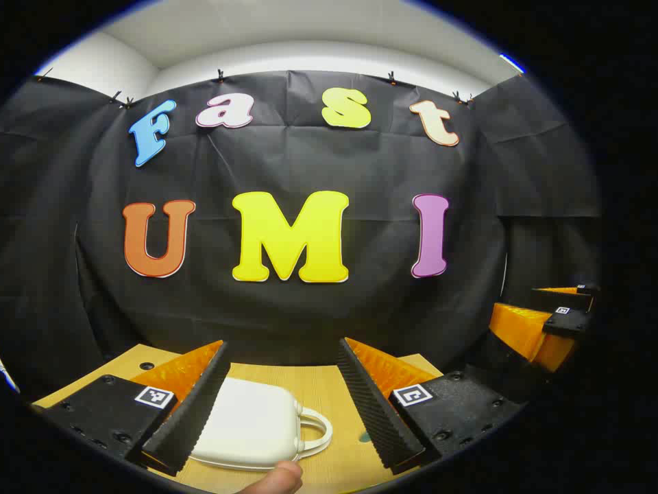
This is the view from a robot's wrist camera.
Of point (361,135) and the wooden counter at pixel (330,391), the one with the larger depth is point (361,135).
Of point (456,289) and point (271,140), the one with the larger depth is point (456,289).
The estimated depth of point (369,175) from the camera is fifty-nine centimetres.
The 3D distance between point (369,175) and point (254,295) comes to forty-nine centimetres.
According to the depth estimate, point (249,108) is fifty-two centimetres from the camera.
